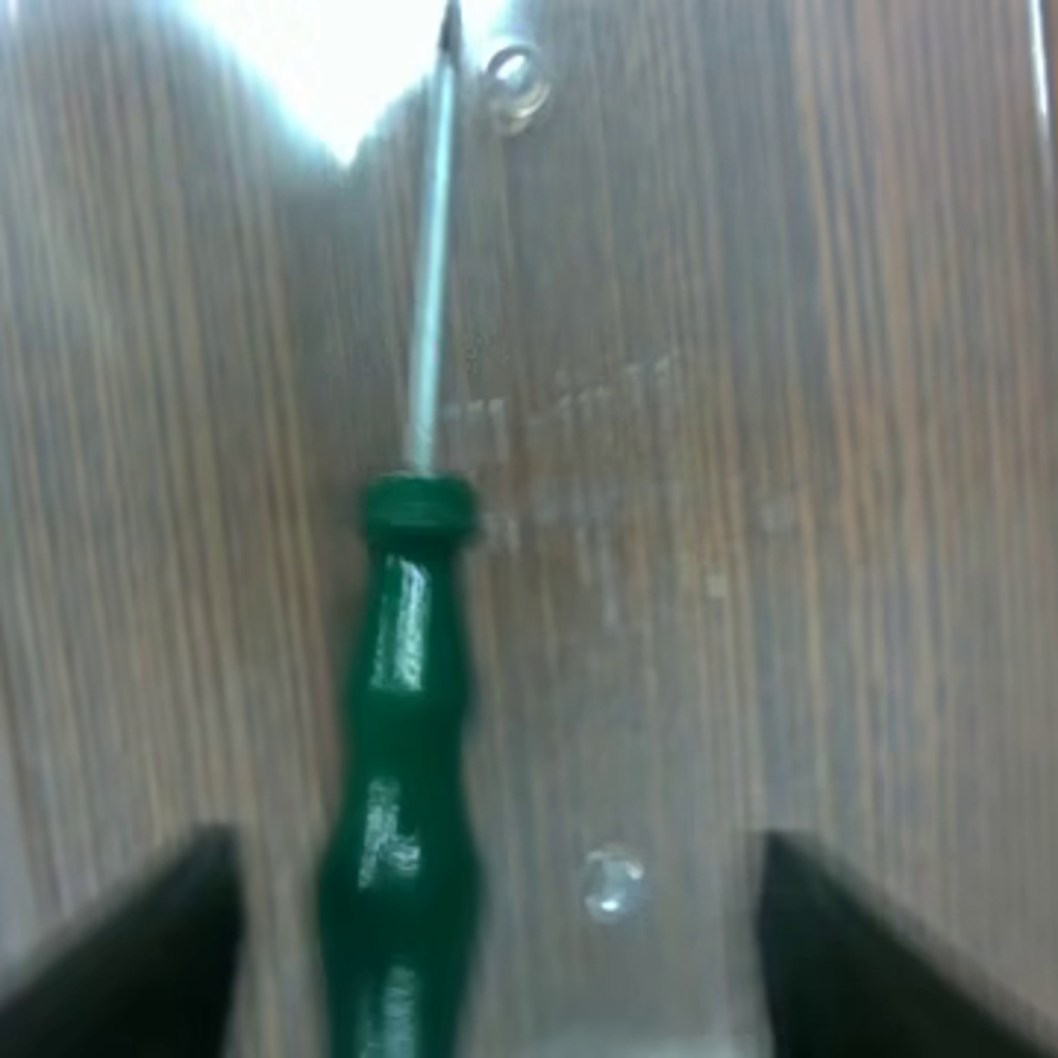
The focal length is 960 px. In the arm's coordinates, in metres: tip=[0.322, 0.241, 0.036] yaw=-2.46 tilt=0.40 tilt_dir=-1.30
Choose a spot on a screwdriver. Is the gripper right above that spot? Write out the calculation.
Screwdriver: pixel (401, 865)
Spot straight below the gripper: (455, 765)
Error right in the picture ≈ -0.008 m
Error up in the picture ≈ -0.012 m
Picture right, in the arm's axes = (cos(yaw), sin(yaw)) = (cos(-2.46), sin(-2.46)) = (-0.777, -0.630)
Picture up, in the arm's axes = (-sin(yaw), cos(yaw)) = (0.630, -0.777)
Move = error right * picture right + error up * picture up = -0.008 * (-0.777, -0.630) + (-0.012) * (0.630, -0.777) = (-0.001, 0.014) m
Target = tip + move = (0.322, 0.241) + (-0.001, 0.014) = (0.321, 0.255) m
Distance to move = sqrt((-0.001)^2 + 0.014^2) = 0.014 m
Lined up (within 0.02 m)? 0.014 < 0.02, so yes
